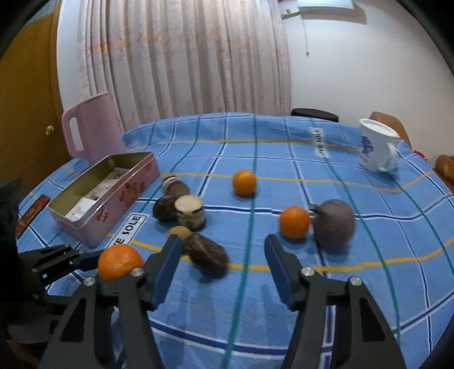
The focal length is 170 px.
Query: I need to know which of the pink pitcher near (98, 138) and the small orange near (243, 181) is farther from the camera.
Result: the pink pitcher
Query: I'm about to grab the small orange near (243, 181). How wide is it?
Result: 32 mm
